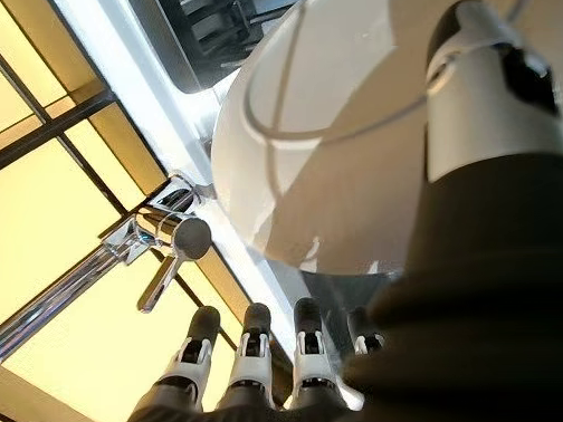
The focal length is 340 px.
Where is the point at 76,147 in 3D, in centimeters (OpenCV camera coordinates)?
(-19.6, -6.0, 33.0)

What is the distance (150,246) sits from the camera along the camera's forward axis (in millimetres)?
320

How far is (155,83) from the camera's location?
0.299 metres

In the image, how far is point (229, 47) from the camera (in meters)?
0.271

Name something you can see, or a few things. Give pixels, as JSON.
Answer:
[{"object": "plate", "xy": [330, 146]}]

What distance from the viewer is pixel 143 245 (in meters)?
0.320

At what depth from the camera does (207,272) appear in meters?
0.476

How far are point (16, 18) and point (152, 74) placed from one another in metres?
0.115

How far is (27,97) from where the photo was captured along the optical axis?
0.983 feet

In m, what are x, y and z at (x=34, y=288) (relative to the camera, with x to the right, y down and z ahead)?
(-0.245, 0.077, 0.333)

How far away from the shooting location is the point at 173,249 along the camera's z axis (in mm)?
293

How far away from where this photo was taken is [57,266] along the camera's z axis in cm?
34.2
